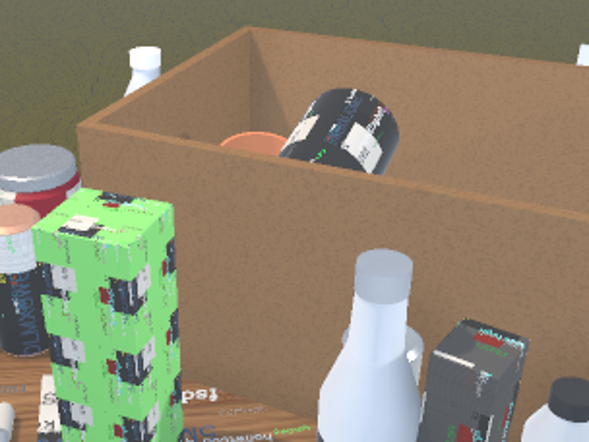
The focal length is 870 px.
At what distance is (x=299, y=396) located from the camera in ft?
2.308

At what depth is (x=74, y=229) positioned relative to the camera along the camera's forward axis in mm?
540

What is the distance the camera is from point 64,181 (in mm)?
799

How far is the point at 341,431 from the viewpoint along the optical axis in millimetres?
502

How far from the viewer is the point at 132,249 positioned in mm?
529

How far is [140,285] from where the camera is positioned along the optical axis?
549 millimetres

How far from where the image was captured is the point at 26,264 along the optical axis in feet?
2.377

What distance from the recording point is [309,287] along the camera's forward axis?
0.654 m
